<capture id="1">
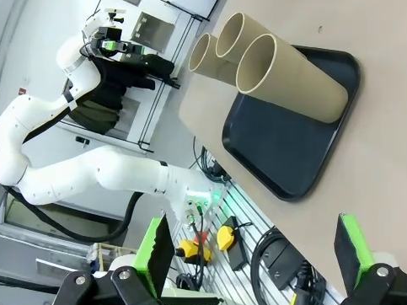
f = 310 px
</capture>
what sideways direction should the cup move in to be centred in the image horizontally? left
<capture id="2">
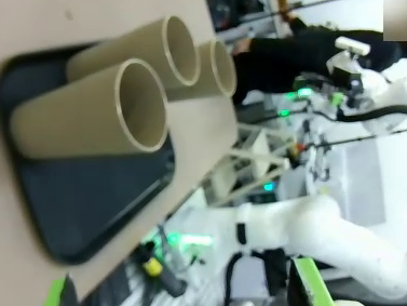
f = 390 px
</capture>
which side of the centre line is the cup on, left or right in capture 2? left
